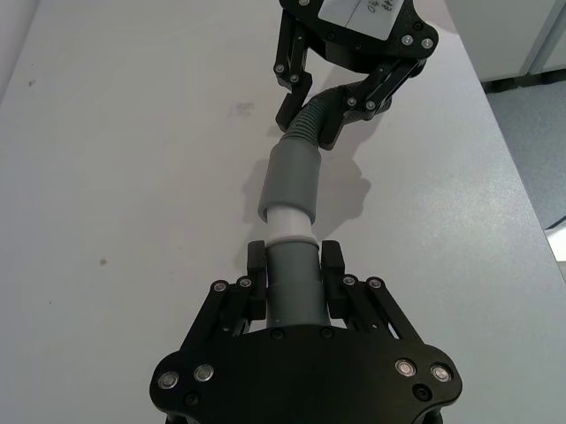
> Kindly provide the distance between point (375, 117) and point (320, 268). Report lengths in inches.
7.5
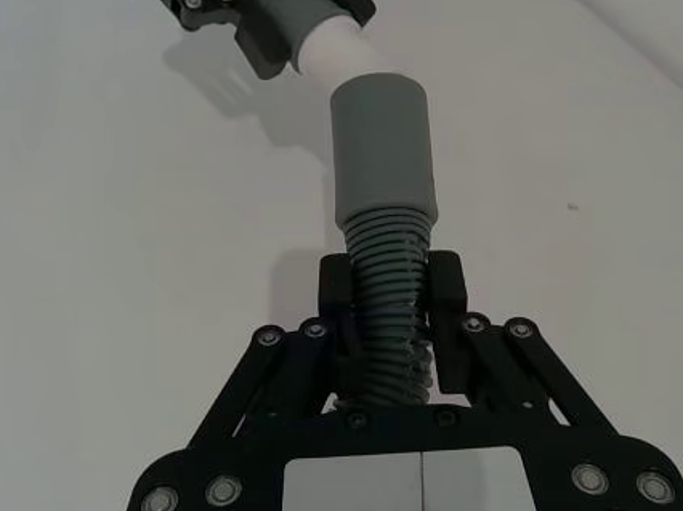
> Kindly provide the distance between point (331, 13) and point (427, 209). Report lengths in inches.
2.5
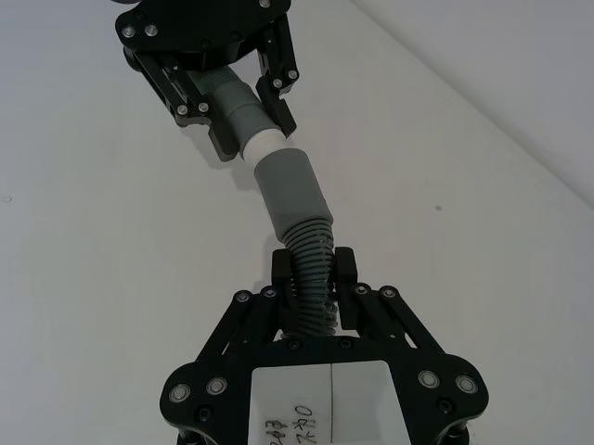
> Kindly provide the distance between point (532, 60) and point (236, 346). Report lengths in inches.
15.4
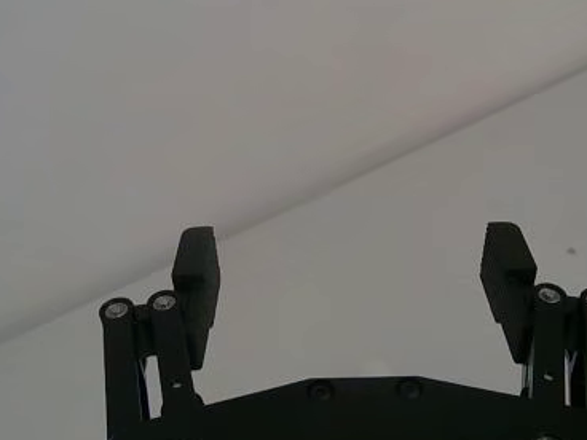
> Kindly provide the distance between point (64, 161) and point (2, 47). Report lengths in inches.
2.9
